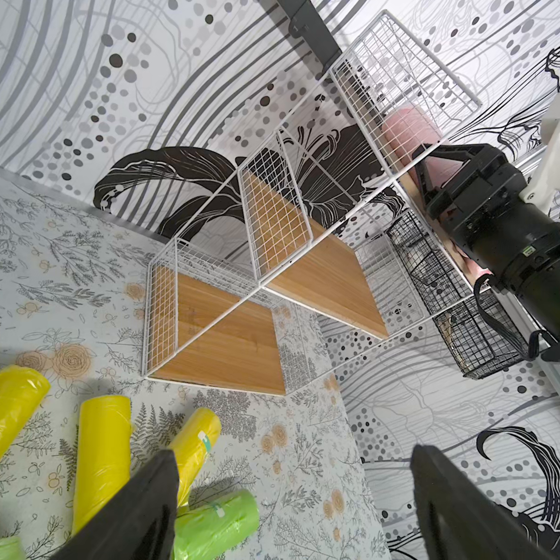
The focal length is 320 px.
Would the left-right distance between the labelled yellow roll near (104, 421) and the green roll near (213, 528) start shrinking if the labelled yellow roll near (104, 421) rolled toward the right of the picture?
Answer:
yes
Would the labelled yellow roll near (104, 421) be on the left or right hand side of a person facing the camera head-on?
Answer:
right
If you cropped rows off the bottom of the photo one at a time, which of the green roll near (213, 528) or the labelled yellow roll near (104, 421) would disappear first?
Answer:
the green roll
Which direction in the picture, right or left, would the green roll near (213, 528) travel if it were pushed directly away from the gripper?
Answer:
left
